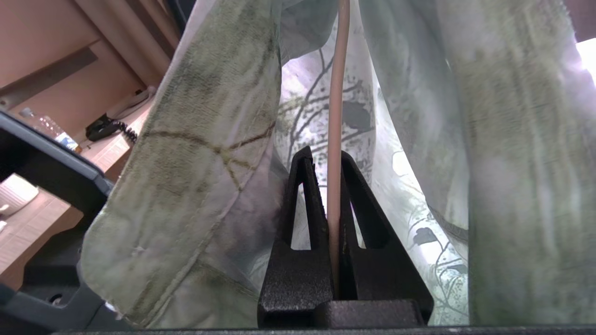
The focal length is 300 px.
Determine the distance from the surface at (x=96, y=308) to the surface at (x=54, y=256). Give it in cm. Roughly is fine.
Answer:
4 centimeters
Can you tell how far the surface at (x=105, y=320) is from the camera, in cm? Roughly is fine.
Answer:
17 centimeters
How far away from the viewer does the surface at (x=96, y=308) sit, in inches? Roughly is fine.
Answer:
7 inches
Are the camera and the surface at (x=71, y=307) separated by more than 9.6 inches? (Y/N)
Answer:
N
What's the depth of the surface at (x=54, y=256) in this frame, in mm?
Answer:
172 millimeters
